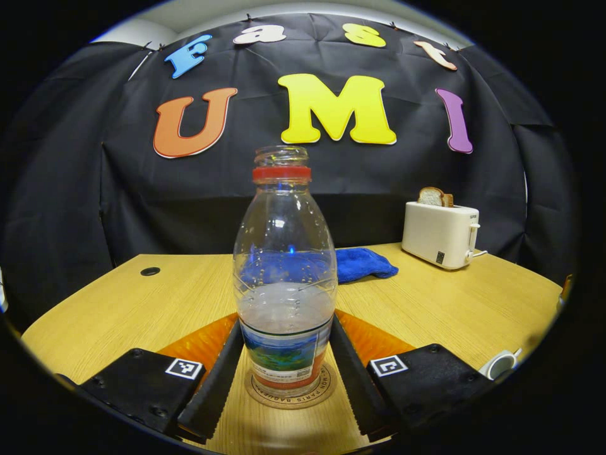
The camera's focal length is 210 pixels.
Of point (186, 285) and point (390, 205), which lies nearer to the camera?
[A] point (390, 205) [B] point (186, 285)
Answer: B
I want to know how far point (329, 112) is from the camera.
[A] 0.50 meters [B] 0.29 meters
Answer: A
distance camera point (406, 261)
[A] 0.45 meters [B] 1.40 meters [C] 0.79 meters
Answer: A
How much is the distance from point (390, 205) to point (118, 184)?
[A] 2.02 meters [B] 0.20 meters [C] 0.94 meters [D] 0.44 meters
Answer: C
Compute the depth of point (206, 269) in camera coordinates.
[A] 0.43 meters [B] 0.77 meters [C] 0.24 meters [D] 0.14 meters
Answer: A
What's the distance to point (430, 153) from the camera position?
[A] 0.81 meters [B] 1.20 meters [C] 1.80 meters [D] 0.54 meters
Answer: D
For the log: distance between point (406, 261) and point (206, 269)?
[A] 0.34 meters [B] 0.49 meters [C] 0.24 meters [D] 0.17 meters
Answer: B
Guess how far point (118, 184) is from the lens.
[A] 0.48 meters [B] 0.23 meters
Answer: A
